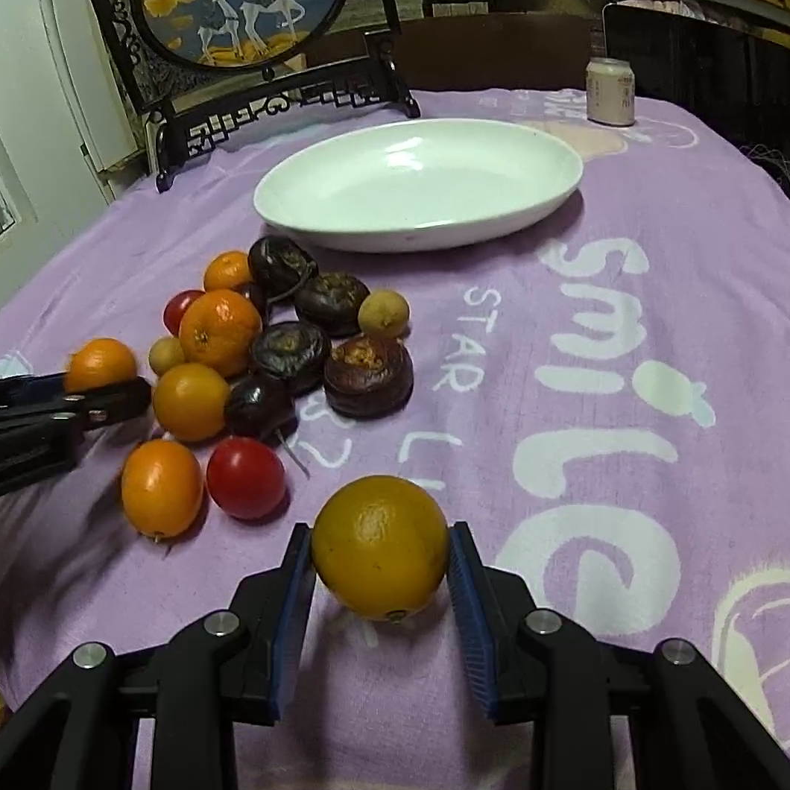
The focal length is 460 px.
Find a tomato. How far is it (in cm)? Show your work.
Pixel: (247, 480)
Edge pixels: (245, 438), (245, 519)
Size in pixels = 519 - 438 = 81 px
Actual size ≈ 3.0 cm
Distance from the camera = focal length × actual size / size in pixels = 460 × 3.0 / 81 = 17.0 cm
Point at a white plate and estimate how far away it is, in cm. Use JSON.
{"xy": [429, 184], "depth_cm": 34.1}
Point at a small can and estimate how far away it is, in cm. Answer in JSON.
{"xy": [607, 76], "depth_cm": 39.1}
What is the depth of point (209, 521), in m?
0.177
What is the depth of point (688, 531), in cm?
13.3
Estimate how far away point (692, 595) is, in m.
0.118
